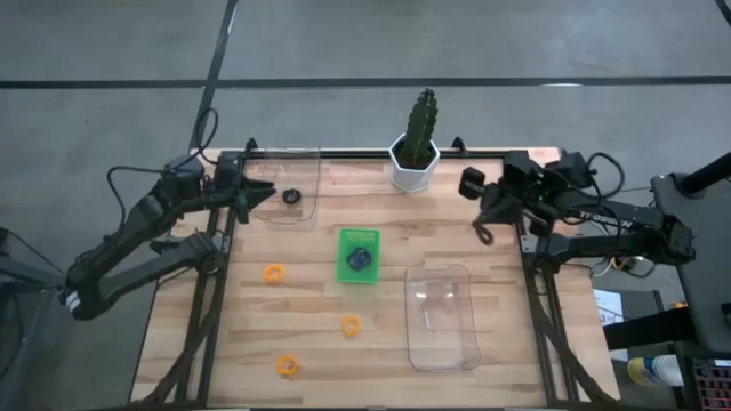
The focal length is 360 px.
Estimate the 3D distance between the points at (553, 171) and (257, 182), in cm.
63.2
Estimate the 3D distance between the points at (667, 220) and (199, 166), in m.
0.938
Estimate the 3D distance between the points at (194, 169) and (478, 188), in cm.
55.2
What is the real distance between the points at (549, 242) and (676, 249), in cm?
25.5
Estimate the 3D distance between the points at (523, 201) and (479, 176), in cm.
9.1
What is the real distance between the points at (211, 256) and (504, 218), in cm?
70.3
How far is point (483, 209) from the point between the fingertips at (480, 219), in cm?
2.2
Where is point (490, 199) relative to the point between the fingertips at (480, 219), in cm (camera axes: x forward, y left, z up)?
2.5, -2.6, 3.6
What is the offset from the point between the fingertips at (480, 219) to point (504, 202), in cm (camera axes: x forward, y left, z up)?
1.3, -4.6, 3.0
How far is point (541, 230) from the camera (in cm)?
64.7
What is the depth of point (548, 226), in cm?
61.7
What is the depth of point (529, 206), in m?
0.641
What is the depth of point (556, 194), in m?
0.698
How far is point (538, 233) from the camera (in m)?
0.640
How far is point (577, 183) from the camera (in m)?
0.638
